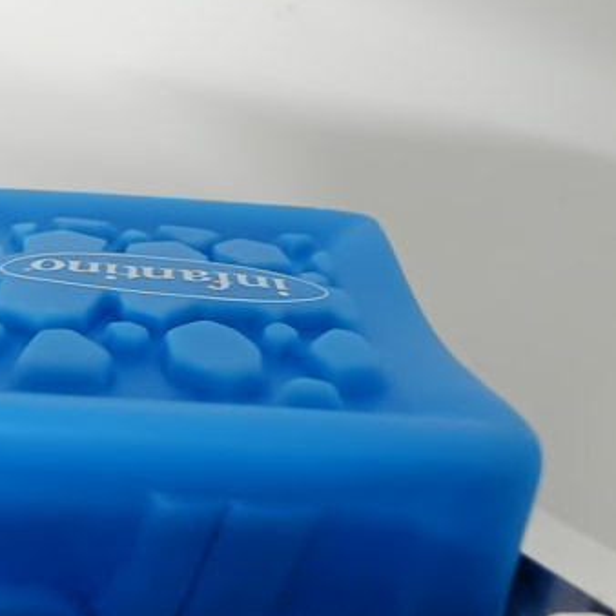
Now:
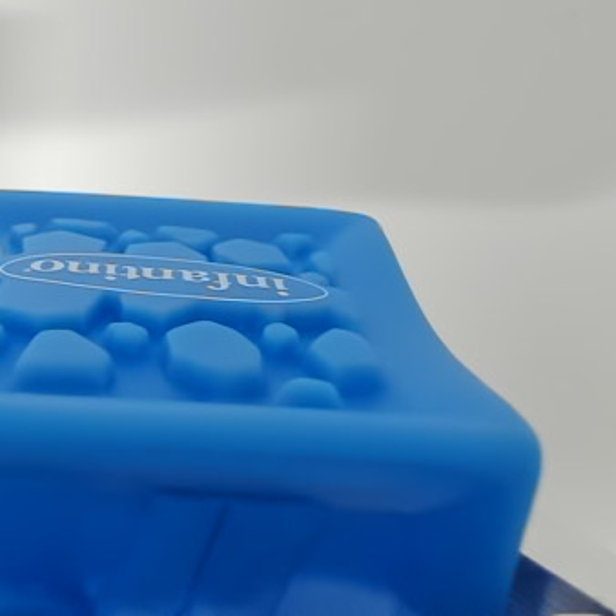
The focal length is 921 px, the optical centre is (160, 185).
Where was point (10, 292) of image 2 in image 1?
moved
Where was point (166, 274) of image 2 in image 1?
moved
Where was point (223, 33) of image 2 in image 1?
out of view
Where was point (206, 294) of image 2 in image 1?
moved
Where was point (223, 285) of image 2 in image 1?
moved
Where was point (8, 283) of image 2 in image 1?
moved
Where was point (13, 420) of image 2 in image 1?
moved
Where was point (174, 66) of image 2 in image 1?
out of view
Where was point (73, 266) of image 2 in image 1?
moved
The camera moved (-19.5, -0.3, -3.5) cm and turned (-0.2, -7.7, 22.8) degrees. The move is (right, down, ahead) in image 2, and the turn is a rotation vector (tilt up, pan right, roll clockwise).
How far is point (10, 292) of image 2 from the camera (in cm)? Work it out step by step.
In image 1: it moved, so can't triangulate
Depth ~ 8.5 cm
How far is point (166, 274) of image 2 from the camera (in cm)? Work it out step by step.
In image 1: it moved, so can't triangulate
Depth ~ 9.2 cm
